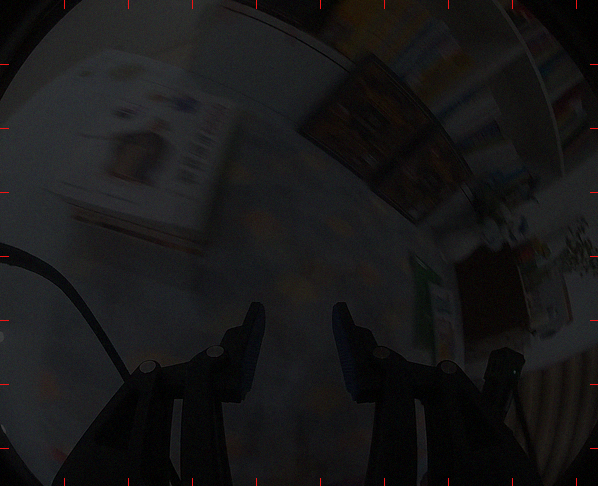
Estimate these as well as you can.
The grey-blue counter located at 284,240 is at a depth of 29.7 centimeters.
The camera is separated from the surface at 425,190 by 49.4 centimeters.
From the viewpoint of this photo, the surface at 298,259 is 29.6 centimeters away.
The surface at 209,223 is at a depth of 24.5 centimeters.
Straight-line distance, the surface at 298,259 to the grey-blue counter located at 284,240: 3.2 centimeters.
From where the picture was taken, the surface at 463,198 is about 54.3 centimeters away.
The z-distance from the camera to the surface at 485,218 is 48.3 centimeters.
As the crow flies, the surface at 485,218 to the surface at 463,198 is 9.6 centimeters.
